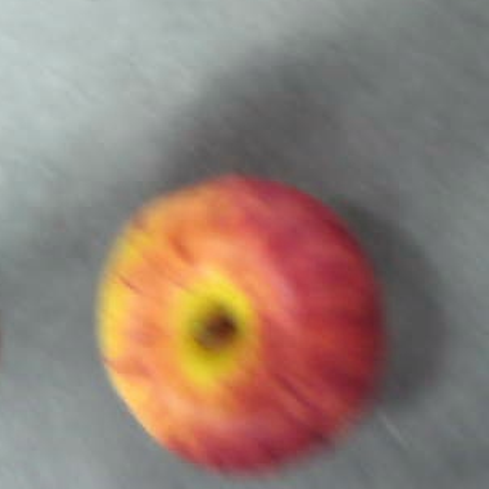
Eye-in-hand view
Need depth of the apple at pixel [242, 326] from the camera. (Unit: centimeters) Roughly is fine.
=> 17
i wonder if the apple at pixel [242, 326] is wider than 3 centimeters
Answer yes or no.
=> yes
